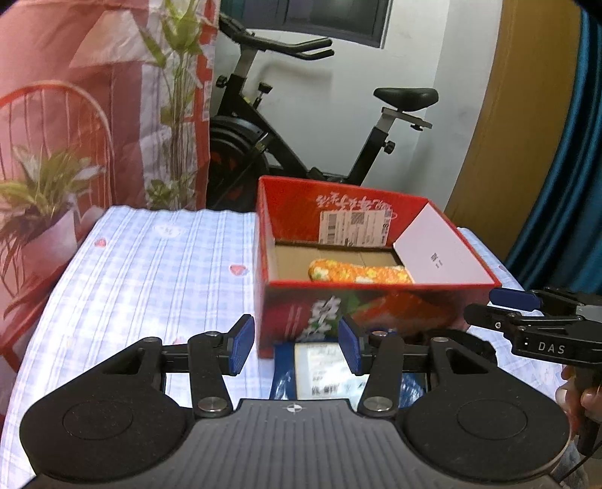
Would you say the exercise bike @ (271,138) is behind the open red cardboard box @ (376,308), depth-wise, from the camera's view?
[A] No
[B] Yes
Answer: [B]
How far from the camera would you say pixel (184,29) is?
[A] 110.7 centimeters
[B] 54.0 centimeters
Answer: [B]
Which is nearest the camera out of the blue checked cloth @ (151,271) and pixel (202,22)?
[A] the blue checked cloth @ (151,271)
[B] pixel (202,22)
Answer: [A]
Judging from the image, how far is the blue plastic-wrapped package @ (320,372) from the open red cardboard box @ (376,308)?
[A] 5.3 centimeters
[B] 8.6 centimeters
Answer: [B]
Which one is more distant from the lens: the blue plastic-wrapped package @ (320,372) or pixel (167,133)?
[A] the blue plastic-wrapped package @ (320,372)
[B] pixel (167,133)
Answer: [B]
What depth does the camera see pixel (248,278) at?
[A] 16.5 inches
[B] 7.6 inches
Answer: [A]
